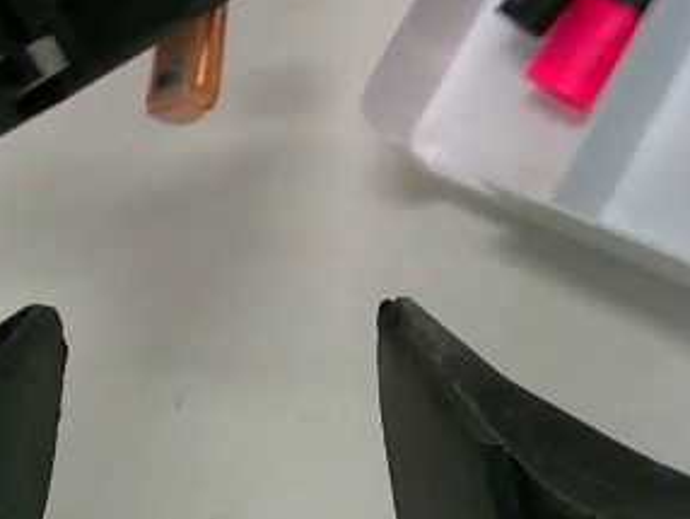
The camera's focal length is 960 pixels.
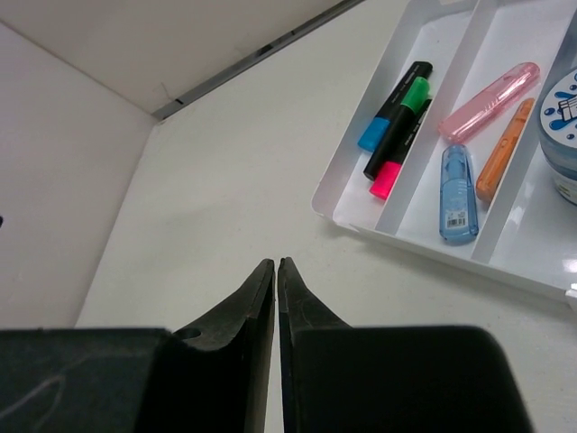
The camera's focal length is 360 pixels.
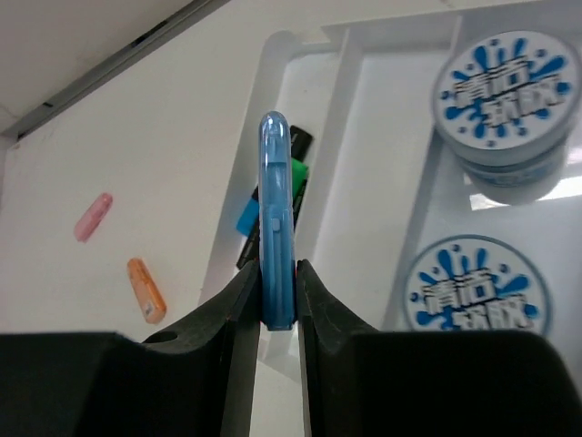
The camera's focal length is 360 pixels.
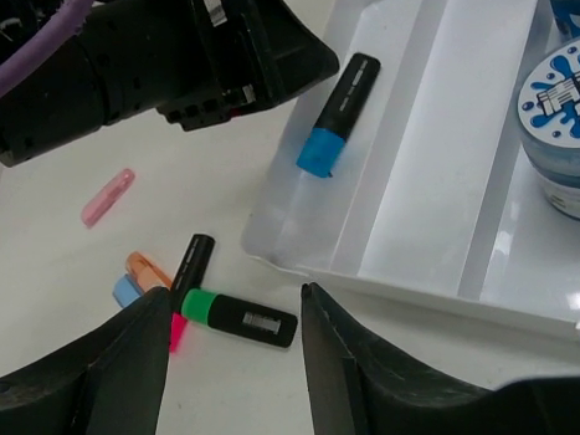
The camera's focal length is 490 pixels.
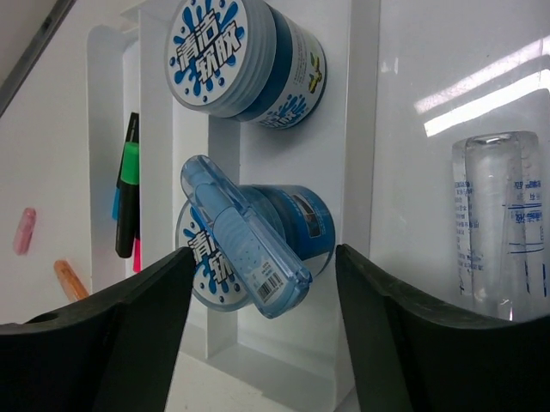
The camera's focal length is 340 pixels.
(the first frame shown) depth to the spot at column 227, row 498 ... 0.344 m
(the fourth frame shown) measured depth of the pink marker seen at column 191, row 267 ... 0.413 m
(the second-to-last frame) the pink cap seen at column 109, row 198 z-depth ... 0.552 m
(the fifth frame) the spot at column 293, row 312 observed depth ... 0.231 m
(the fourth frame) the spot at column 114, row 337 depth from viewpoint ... 0.097 m
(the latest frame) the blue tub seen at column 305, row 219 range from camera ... 0.185 m
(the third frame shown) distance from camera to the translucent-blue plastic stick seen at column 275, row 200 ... 0.129 m
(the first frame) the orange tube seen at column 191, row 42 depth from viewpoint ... 0.284 m
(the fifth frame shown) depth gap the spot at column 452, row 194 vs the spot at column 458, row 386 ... 0.115 m
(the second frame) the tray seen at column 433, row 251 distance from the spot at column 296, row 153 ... 0.249 m
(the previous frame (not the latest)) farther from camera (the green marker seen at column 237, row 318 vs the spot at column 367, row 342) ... the green marker seen at column 237, row 318
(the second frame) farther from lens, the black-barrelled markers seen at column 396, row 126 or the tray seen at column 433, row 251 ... the black-barrelled markers
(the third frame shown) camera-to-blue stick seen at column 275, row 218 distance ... 0.128 m
